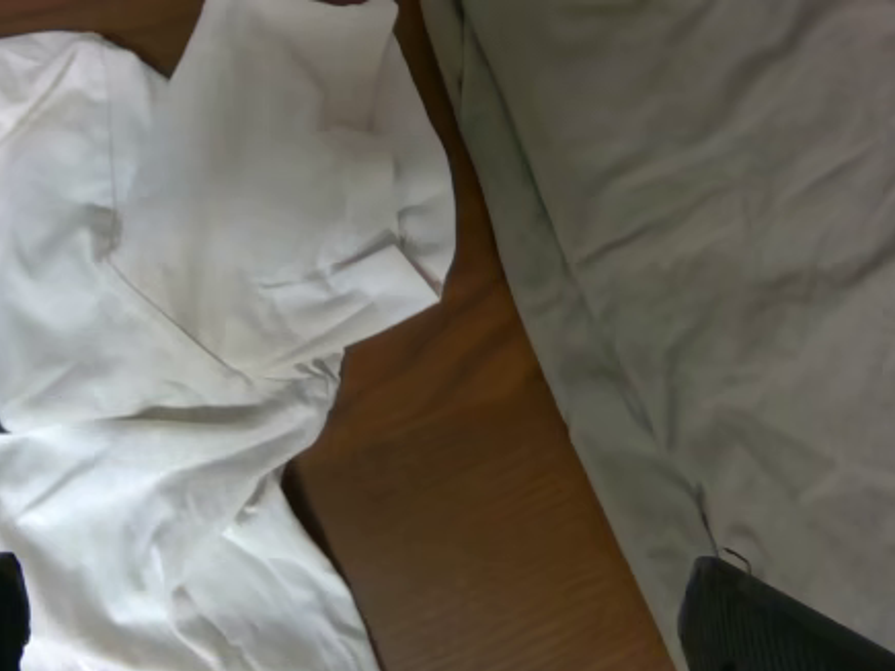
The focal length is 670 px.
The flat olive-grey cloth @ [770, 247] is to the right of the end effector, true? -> Yes
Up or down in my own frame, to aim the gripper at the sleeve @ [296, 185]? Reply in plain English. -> Move up.
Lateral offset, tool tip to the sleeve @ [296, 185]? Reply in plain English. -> Looks like 26 mm left.
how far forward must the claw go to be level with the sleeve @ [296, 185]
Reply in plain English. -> 228 mm more.
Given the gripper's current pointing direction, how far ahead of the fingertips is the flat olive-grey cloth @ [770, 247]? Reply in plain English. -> That'd be 214 mm.
